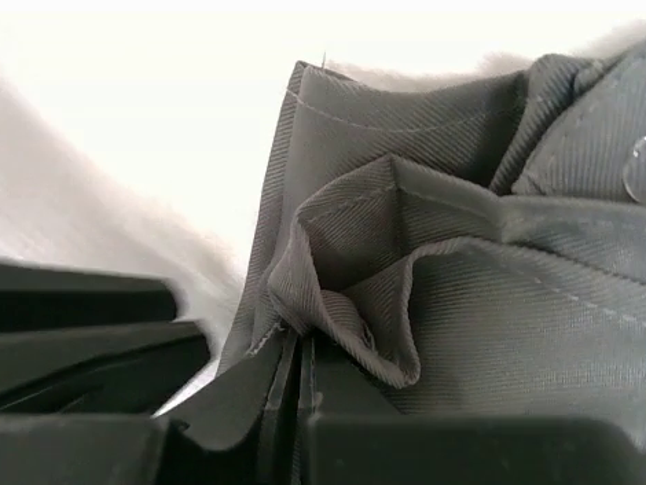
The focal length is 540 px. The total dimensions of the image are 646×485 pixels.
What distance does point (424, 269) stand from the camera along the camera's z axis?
12.6 cm

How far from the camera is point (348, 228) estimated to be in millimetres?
129

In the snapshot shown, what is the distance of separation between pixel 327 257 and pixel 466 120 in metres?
0.045

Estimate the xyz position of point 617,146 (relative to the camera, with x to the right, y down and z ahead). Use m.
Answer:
(0.061, -0.020, 0.111)

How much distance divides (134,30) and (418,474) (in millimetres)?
130

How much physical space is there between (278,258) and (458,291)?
47mm

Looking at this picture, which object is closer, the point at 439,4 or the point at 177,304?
the point at 439,4

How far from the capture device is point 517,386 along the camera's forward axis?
0.125 metres

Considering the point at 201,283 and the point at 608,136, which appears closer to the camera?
the point at 608,136

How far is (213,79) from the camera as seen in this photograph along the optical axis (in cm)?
13.1

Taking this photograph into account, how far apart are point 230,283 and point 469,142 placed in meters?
0.075

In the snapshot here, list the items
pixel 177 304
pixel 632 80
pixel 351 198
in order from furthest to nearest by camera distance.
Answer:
pixel 177 304, pixel 351 198, pixel 632 80

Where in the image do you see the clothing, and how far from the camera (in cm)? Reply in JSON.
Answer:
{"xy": [546, 289], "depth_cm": 12.1}

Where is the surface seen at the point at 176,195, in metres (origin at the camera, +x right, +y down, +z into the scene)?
(-0.039, -0.012, 0.146)

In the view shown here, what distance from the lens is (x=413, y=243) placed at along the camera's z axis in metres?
0.130

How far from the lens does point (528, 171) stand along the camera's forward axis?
4.62 inches

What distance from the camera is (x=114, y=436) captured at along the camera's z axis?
0.112ft

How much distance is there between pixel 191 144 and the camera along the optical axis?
13.9cm
